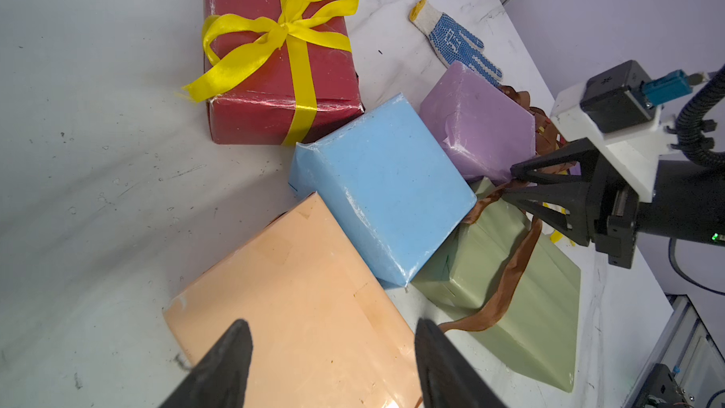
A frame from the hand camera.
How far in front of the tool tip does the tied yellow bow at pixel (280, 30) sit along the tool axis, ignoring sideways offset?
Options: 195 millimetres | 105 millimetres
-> 195 millimetres
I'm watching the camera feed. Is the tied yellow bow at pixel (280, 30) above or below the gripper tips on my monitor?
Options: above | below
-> above
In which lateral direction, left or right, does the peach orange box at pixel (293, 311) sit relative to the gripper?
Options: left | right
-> left
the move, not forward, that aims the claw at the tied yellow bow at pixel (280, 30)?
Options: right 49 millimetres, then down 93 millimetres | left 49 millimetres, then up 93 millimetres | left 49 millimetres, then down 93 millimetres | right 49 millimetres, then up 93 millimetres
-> left 49 millimetres, then up 93 millimetres
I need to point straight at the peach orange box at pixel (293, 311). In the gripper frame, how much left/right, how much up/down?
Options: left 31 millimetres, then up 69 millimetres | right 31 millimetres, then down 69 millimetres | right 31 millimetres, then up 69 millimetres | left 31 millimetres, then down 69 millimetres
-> left 31 millimetres, then down 69 millimetres
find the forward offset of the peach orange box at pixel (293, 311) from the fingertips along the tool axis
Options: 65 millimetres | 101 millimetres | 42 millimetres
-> 65 millimetres
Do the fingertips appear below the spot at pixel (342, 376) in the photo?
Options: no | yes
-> no
